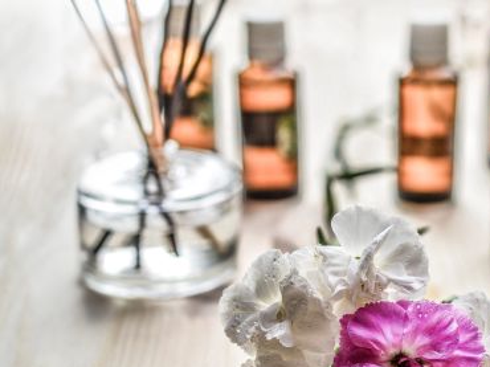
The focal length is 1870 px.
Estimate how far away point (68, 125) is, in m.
0.907
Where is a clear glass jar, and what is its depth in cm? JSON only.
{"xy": [159, 225], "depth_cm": 72.3}
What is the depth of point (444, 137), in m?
0.818
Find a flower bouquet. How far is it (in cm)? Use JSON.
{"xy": [371, 326], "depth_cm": 59.1}
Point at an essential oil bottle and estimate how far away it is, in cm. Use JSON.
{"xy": [427, 118], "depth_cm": 81.7}
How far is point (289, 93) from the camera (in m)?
0.823
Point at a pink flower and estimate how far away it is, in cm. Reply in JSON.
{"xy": [408, 357], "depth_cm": 59.0}
